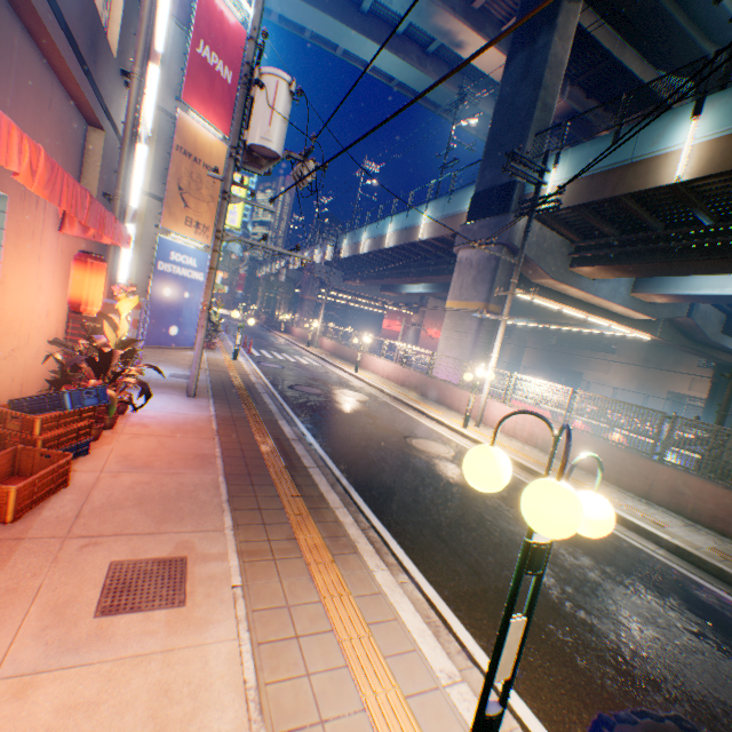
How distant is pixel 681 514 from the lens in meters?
8.43

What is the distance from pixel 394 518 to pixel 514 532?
2212 millimetres

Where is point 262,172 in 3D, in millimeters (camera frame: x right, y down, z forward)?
(-2574, -4821, 9102)

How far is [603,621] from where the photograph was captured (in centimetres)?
453

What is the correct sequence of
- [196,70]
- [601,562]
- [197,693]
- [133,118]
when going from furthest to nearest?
[196,70], [133,118], [601,562], [197,693]

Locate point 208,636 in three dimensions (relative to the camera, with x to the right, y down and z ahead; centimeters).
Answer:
(-127, 218, 295)

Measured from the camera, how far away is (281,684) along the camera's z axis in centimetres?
269

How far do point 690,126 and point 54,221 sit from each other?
16.8 meters

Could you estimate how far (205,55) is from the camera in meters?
13.9

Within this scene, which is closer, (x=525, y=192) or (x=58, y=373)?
(x=58, y=373)

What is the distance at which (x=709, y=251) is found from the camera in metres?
13.4

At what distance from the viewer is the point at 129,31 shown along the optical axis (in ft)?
25.5

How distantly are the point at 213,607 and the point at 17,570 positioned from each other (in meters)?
1.71

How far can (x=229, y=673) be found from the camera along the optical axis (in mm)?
2693

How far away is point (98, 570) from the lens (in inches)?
132

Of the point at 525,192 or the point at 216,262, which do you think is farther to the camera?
the point at 525,192

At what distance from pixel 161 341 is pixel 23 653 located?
47.2 feet

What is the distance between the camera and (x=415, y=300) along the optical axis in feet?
171

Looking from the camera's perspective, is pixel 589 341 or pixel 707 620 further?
pixel 589 341

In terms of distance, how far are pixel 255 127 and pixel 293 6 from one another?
2583 centimetres

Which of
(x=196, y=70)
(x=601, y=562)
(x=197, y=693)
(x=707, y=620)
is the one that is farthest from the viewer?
(x=196, y=70)

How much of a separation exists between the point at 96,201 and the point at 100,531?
3.55 metres

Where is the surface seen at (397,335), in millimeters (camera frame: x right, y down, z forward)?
(5035, -4852, 58594)
